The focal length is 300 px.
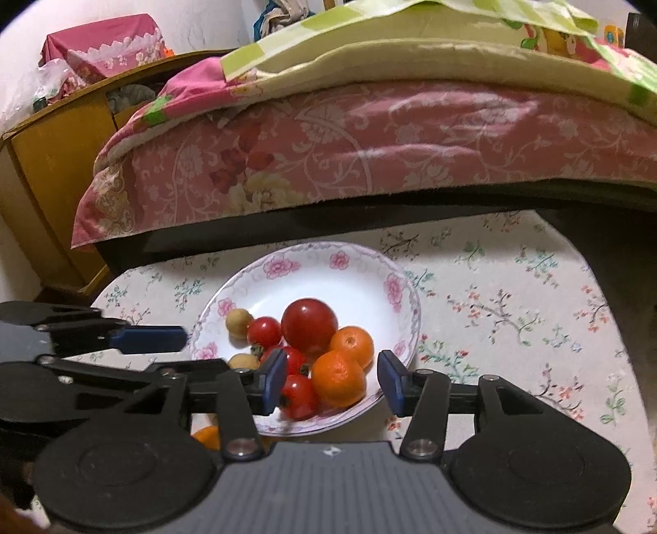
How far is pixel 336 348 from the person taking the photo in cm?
20.9

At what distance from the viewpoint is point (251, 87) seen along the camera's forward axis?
237mm

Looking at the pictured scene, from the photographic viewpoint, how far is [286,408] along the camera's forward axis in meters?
0.177

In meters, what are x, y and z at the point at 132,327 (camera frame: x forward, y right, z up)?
(0.164, -0.127, -0.027)

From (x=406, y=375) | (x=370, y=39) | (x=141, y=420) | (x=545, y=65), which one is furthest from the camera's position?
(x=370, y=39)

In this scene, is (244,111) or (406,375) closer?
(406,375)

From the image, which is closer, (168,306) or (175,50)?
(168,306)

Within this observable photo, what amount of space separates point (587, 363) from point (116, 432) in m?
0.274

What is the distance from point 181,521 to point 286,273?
0.879 ft

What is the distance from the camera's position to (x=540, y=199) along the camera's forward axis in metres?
0.249

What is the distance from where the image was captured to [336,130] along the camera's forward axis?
26.1cm

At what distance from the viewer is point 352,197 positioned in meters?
0.296

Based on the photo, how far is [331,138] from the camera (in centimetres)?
26.7

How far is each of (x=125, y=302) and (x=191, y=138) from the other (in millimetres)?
232

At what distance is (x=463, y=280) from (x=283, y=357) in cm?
19.6

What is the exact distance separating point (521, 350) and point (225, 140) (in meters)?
0.344

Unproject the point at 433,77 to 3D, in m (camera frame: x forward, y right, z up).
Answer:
(0.229, 0.096, 0.198)

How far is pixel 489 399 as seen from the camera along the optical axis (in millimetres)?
75

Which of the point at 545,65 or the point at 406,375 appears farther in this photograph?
the point at 545,65

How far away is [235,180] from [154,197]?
0.469ft

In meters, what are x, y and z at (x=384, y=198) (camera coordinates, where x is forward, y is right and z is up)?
(0.288, 0.051, 0.086)

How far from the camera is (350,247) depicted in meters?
0.277

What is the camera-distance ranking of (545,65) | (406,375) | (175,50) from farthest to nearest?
1. (175,50)
2. (545,65)
3. (406,375)
